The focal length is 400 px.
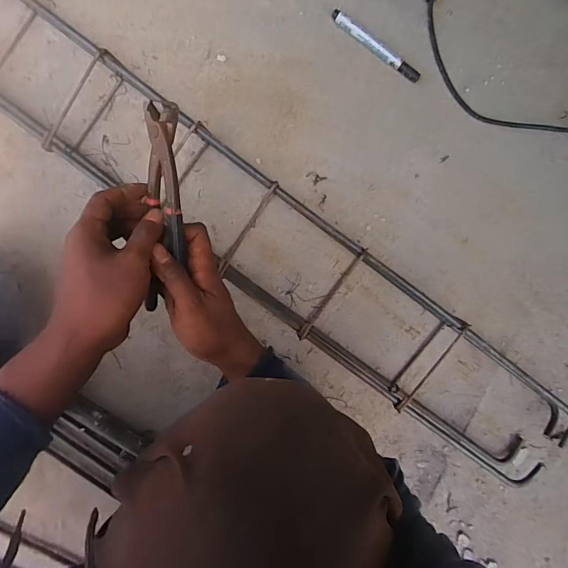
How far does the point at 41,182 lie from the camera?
57.9cm

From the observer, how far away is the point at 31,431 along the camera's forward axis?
0.305 meters

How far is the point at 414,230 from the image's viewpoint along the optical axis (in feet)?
1.839

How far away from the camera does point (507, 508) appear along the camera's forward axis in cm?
61.6

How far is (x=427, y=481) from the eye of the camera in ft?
2.027

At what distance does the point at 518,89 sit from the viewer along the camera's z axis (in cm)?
53.7

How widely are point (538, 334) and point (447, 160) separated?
28.3 cm

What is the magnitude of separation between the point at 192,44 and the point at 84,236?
0.356 m

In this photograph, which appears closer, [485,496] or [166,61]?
[166,61]

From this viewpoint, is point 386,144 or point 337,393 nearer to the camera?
point 386,144

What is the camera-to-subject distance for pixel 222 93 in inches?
21.46

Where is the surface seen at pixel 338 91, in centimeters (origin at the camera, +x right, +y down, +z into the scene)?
(7.7, -26.9, 53.7)

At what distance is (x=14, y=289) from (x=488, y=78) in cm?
69.4

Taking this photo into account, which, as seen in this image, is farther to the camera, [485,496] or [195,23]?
[485,496]

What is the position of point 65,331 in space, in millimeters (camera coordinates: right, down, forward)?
(-166, 35, 314)

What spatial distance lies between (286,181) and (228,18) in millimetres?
235

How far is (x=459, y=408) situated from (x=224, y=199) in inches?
18.03

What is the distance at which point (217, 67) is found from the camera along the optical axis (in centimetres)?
54.0

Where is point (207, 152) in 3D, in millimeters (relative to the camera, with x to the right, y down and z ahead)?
(-108, -188, 558)

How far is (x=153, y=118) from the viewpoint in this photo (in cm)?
34.5

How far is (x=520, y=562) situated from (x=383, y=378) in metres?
0.354
